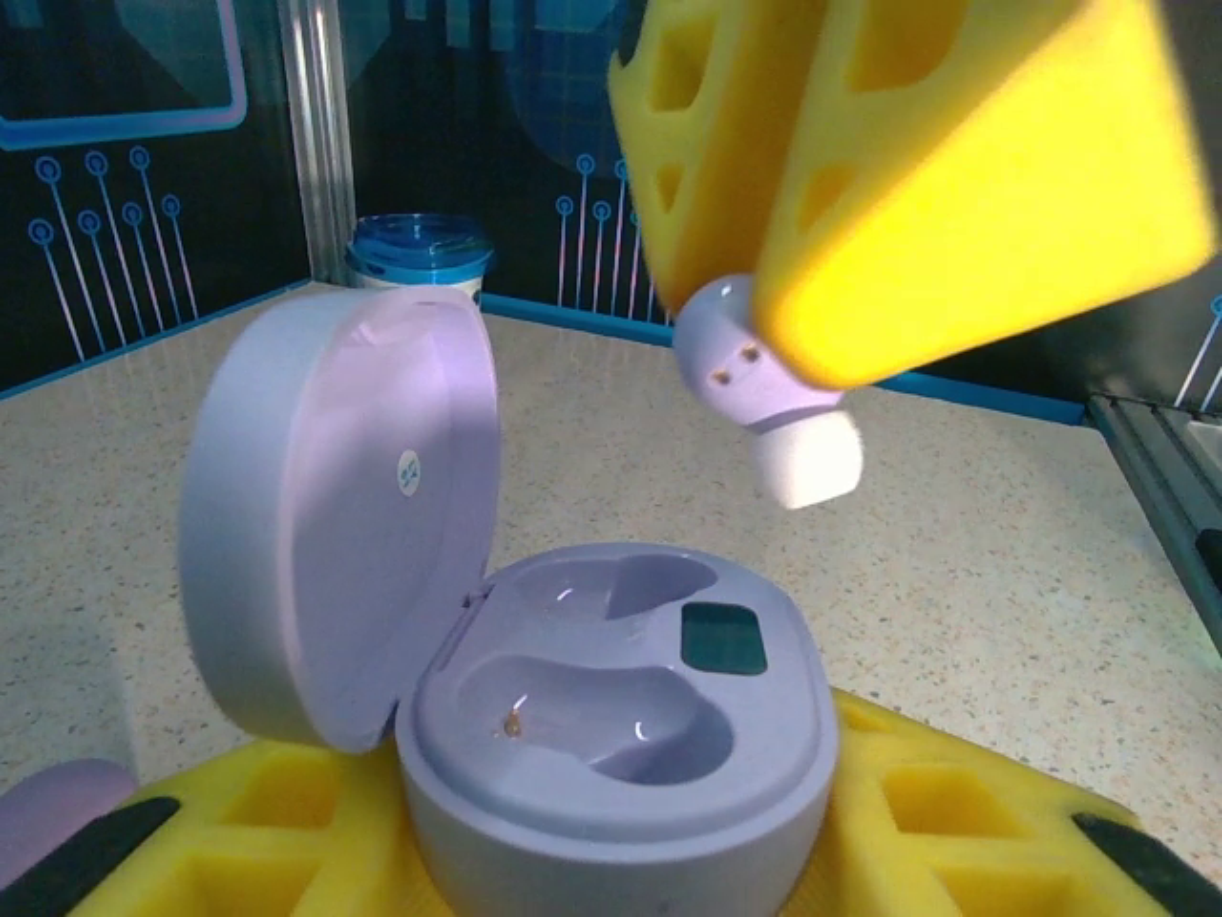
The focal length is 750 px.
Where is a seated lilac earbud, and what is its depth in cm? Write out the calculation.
Location: (808, 444)
Edges: (694, 297), (843, 493)
Apparent size = sqrt((843 - 694)^2 + (493 - 297)^2) = 246 px
Actual size: about 2.6 cm
Depth = focal length * actual size / apparent size = 750 * 2.6 / 246 = 7.9 cm
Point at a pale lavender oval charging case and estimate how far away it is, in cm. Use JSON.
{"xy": [592, 774], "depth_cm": 5.4}
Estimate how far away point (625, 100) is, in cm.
9.3
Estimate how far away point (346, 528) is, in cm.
6.3
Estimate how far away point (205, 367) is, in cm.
54.0
